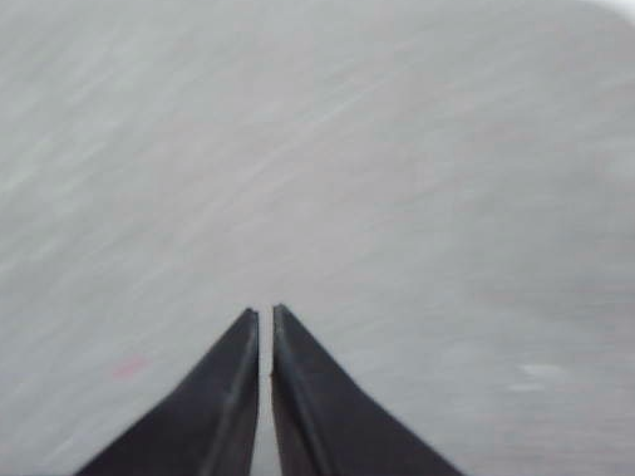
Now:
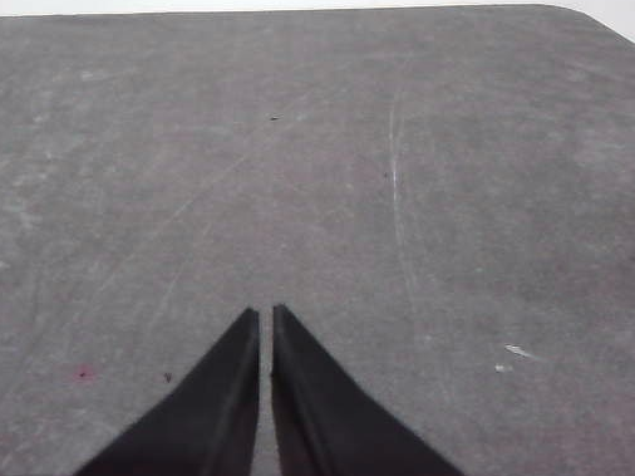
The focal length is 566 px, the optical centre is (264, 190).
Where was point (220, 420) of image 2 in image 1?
on the gripper
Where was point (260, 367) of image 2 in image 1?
on the gripper
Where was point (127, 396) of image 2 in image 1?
hidden
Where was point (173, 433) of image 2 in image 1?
on the gripper
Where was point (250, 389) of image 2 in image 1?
on the gripper
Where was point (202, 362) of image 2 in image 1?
on the gripper
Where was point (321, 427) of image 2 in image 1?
on the gripper
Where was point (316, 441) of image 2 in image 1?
on the gripper
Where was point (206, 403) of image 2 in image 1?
on the gripper
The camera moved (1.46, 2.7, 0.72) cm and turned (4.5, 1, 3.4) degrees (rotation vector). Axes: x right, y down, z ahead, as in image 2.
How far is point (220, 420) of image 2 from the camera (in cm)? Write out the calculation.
Match in image 1: it moves with the camera, so can't triangulate
Depth ≈ 7.9 cm
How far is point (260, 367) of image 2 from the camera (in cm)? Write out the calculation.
Match in image 1: it moves with the camera, so can't triangulate
Depth ≈ 11.0 cm
